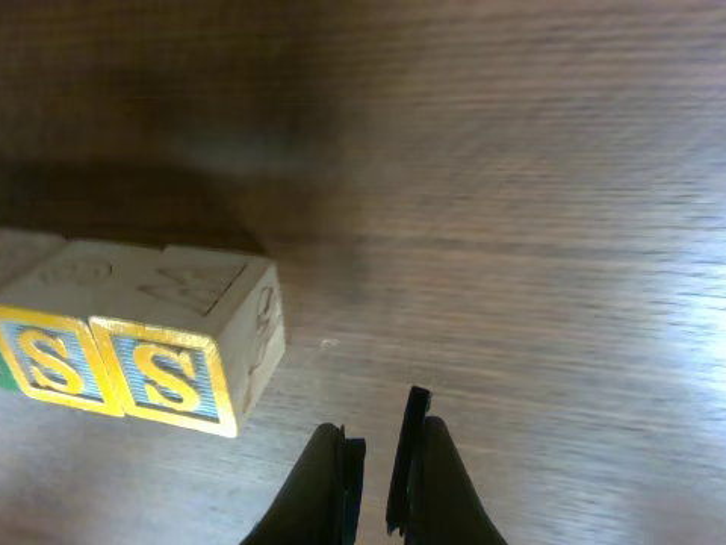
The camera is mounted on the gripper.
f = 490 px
does pixel (362,146) sit further than 50 mm away from the lens
Return a boolean.
True

does pixel (437,288) sit further than 70 mm away from the lens
Return a boolean.
True

does pixel (468,298) sit further than 230 mm away from the lens
Return a boolean.
False

does pixel (569,205) sit further than 40 mm away from the lens
Return a boolean.
True

does pixel (495,73) sit further than 62 mm away from the lens
Return a boolean.
True

